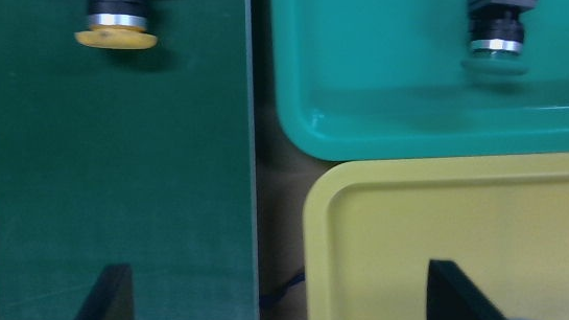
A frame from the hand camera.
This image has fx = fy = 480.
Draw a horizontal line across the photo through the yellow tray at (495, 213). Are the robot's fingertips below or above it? below
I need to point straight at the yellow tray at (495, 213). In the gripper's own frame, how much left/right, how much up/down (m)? right by 0.159m, then down by 0.035m
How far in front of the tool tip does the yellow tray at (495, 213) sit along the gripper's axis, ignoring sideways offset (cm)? about 16.3cm
